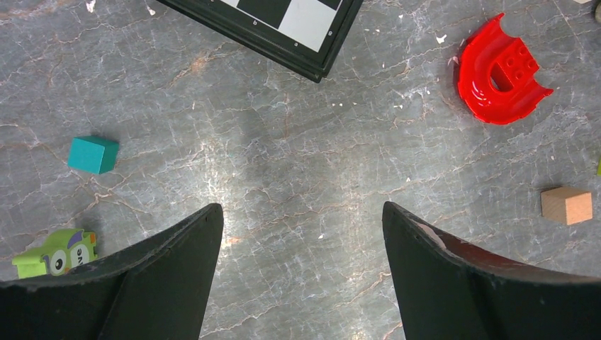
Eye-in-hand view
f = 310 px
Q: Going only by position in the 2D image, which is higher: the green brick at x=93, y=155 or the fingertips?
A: the green brick at x=93, y=155
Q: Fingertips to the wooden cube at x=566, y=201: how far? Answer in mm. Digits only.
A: 314
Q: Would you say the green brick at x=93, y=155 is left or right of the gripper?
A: left
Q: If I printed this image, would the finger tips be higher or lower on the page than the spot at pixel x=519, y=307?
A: higher
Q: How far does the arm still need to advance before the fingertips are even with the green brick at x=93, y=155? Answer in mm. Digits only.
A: 88
